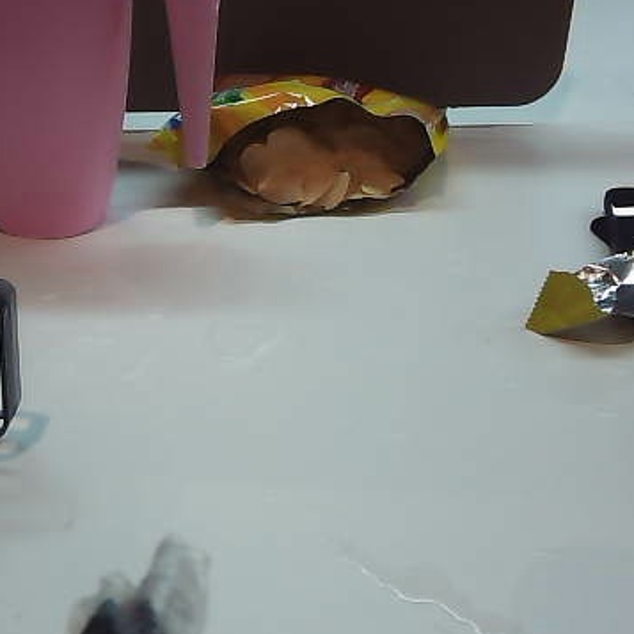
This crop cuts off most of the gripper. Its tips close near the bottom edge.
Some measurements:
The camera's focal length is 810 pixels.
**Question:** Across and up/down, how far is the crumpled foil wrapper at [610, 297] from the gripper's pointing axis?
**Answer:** The sideways and vertical offset from the gripper's axis to the crumpled foil wrapper at [610, 297] is 21.4 cm to the right and 13.5 cm down.

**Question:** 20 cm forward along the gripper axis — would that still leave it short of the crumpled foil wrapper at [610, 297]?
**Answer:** Yes

